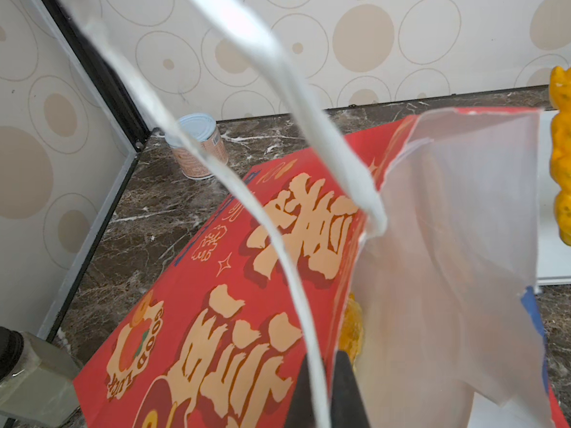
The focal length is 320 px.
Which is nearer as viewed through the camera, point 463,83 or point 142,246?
point 142,246

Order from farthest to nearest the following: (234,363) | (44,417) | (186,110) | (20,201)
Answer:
1. (186,110)
2. (20,201)
3. (44,417)
4. (234,363)

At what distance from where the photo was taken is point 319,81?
22.48 inches

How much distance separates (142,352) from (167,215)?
338mm

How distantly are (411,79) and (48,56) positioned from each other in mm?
569

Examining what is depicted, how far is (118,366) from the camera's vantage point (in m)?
0.171

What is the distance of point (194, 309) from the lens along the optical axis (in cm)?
15.6

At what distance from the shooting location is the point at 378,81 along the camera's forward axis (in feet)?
1.846

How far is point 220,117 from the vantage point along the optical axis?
2.088ft

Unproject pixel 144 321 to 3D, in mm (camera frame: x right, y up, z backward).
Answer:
(-69, -49, -178)

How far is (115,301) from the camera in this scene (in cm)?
41.3

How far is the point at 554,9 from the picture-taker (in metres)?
0.455

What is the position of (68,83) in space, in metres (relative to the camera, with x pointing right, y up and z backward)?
(-0.325, 0.189, -0.523)

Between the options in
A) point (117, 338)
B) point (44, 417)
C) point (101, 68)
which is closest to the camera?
point (117, 338)

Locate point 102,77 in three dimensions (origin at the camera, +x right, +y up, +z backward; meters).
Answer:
(-0.296, 0.213, -0.558)

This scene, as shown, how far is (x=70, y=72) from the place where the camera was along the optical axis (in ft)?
1.728

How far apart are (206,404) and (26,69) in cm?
51.3

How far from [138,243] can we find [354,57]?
0.433 m

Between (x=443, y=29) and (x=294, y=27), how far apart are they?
24.9 centimetres

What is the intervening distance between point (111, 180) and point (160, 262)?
0.250 meters

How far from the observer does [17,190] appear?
1.432 feet

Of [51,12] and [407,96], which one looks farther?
[407,96]

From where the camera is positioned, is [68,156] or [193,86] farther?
[193,86]
